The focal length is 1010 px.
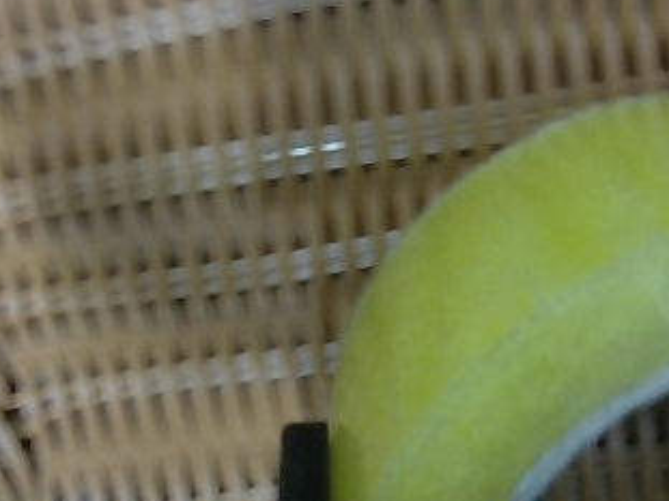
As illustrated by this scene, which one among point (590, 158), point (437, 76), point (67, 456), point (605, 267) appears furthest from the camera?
point (67, 456)

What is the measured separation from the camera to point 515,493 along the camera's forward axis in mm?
113

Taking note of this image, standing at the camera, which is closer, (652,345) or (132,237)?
(652,345)

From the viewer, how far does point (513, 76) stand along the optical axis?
16.3cm

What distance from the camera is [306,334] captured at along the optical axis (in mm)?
181

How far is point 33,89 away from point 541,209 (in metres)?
0.089

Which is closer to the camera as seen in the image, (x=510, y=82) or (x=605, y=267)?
(x=605, y=267)

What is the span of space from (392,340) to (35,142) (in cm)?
7.6

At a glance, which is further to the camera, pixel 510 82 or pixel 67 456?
pixel 67 456

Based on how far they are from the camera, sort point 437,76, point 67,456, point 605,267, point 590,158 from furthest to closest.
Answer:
1. point 67,456
2. point 437,76
3. point 590,158
4. point 605,267

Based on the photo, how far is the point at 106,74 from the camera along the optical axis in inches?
6.47

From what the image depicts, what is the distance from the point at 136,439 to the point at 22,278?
0.038 m

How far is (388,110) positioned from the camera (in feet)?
0.543

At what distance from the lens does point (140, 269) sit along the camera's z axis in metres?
0.178

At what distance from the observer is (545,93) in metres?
0.164

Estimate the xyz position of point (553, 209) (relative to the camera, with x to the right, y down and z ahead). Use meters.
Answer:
(0.026, -0.005, 0.121)

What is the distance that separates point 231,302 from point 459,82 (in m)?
0.055

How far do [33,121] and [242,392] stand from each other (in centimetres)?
6.1

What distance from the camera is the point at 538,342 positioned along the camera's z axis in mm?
108

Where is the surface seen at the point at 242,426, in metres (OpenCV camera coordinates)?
(-0.017, 0.033, 0.189)

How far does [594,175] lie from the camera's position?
0.405 ft

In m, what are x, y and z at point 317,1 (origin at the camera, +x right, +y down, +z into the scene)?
(-0.003, -0.039, 0.158)
